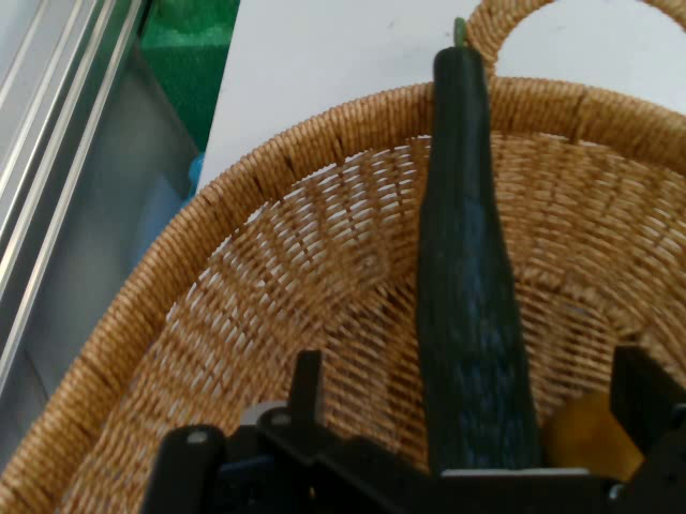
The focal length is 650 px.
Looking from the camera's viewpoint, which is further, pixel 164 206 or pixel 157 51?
pixel 164 206

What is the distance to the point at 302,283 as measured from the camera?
0.284 m

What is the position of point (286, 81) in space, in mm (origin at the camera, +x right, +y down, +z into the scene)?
(-35, -110, 407)

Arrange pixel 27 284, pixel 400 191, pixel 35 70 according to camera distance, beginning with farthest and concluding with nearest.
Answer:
pixel 35 70 > pixel 27 284 > pixel 400 191

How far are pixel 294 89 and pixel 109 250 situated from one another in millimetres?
316

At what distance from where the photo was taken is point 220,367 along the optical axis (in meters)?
0.269

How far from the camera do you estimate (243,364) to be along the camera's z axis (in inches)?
10.80

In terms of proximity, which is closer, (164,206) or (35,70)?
(35,70)

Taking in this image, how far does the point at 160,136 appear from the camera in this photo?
72.5 centimetres

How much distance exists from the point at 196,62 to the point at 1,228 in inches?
10.56

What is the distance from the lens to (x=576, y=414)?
214 mm

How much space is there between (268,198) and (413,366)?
93mm

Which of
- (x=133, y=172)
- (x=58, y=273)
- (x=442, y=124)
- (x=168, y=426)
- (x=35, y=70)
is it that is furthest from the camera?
(x=133, y=172)

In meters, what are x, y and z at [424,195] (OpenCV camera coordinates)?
(0.029, -0.022, 0.229)

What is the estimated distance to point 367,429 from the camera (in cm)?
26.4

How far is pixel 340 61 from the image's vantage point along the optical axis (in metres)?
0.408

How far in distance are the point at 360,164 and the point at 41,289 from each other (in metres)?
0.276

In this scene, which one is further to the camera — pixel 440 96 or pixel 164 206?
pixel 164 206

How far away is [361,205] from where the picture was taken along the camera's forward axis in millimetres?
283

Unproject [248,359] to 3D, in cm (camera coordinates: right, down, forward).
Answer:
(-4.0, 4.4, 27.5)

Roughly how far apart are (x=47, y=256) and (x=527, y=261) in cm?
32.3

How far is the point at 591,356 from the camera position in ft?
0.871

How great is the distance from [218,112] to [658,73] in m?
0.255
